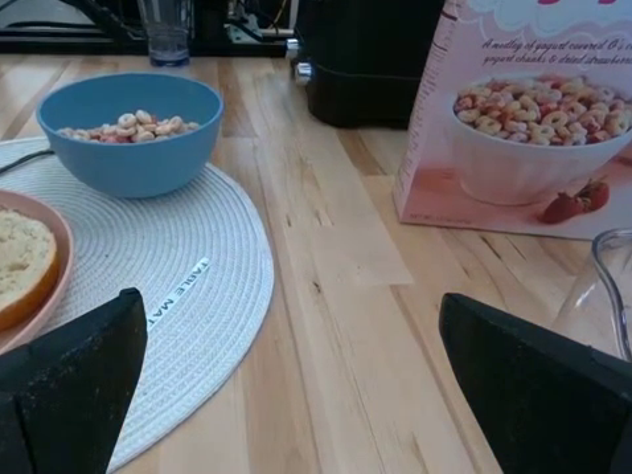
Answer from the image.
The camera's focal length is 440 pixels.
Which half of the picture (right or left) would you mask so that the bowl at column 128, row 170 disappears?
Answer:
left
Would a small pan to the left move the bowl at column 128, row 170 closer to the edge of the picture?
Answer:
no
